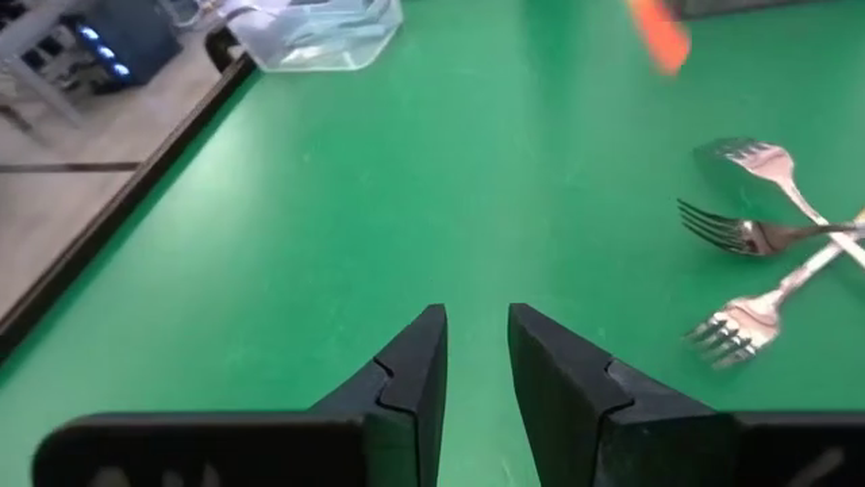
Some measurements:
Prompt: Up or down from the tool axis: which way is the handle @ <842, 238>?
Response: Shift down.

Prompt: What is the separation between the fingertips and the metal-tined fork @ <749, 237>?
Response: Approximately 21.7 cm.

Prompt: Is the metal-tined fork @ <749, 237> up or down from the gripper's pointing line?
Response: Shift down.

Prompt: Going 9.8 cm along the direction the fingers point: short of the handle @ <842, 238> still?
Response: Yep.

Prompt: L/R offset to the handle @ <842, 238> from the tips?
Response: It comes to 21.2 cm right.

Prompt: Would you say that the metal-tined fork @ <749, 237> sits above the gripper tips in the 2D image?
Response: Yep.

